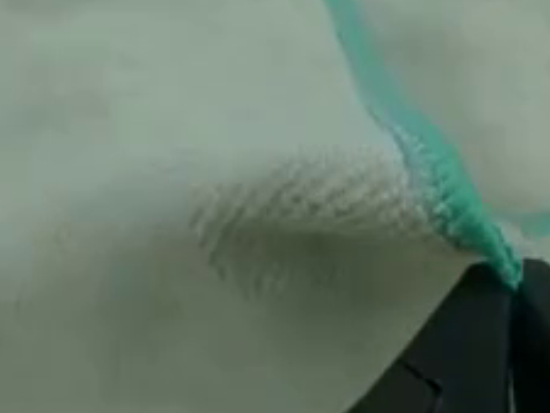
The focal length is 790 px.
Q1. how far away is point (187,318) from the camera in this shot
A1. 162 mm

Q2. Could you figure out which of point (482,13) and point (541,392) is farther away?
A2. point (482,13)

Q3. Estimate the camera's range to point (492,252).
A3. 106 mm

Q4. If you stretched a string from point (411,54) straight to point (482,13), how long would it be?
A4. 32 mm

Q5. Point (455,91) is how far from the camera?
A5. 247 mm

Q6. Give me the depth of point (411,54).
A6. 258 mm

Q7. In the actual world, point (504,67) is how far from point (187,318)?
A7. 144 mm

Q8. Estimate the camera's range to point (504,67).
A8. 251 mm

